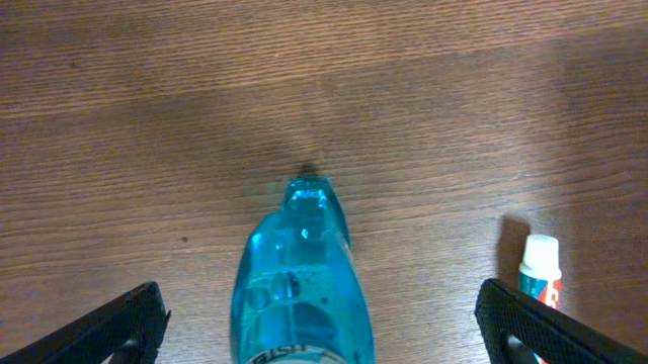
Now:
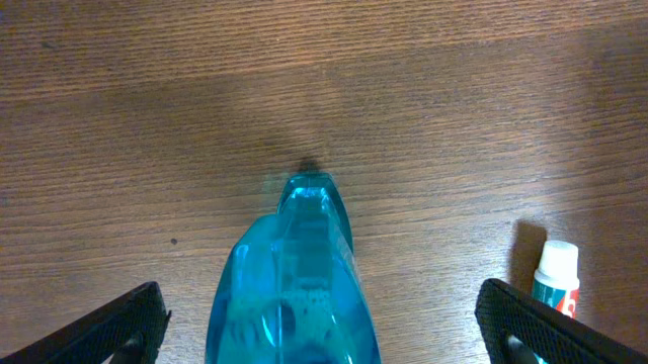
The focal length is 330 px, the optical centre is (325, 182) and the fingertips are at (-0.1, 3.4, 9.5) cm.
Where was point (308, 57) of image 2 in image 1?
[304, 70]
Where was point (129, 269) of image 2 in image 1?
[144, 265]
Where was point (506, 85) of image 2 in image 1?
[486, 91]
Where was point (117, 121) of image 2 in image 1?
[135, 131]
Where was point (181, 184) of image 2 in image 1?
[191, 187]
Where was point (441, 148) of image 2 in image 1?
[428, 150]
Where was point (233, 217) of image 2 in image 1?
[238, 217]
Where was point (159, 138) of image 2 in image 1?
[171, 145]
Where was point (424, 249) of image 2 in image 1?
[415, 244]
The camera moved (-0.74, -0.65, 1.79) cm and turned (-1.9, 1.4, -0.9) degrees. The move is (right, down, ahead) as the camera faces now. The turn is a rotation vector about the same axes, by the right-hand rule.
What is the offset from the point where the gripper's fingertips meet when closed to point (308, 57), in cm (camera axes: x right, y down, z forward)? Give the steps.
Same point in image 1: (304, 70)
Lens distortion: small
Without the rotation = (304, 70) rotated by (1.9, -1.4, 0.9) degrees = (297, 57)
Disparity in x = 297 - 308 = -11 px
Pixels from centre = 297 - 325 = -28 px
Depth = (focal length * move right - pixels from centre * move ahead) / disparity = (330 * (-0.74) - (-28) * 1.79) / (-11) = (-244.2 - (-50.12)) / (-11) = -194.08 / (-11) = 17.6 cm
Right of the camera = (x - centre x) * depth / focal length = (308 - 325) * 17.6 / 330 = -0.9 cm
Down from the camera = (y - centre y) * depth / focal length = (57 - 182) * 17.6 / 330 = -6.7 cm
From the fingertips = (right, down, depth) - fingertips = (-0.9, -6.7, 17.6) - (-0.1, 3.4, 9.5) = (-0.8, -10.1, 8.1) cm
Would closing now pinch that exact spot? no
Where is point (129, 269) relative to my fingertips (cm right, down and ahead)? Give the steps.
Same point in image 1: (144, 265)
Lens distortion: small
Without the rotation = (144, 265) rotated by (1.9, -1.4, 0.9) degrees = (134, 252)
Disparity in y = 252 - 269 = -17 px
Pixels from centre = 252 - 182 = 70 px
Depth = (focal length * move down - pixels from centre * move ahead) / disparity = (330 * (-0.65) - 70 * 1.79) / (-17) = (-214.5 - 125.3) / (-17) = -339.8 / (-17) = 20.0 cm
Right of the camera ~ -12.1 cm
Down from the camera ~ 5.3 cm
From the fingertips = (right, down, depth) - fingertips = (-12.1, 5.3, 20.0) - (-0.1, 3.4, 9.5) = (-12.0, 1.9, 10.5) cm
Would closing now pinch that exact spot? no
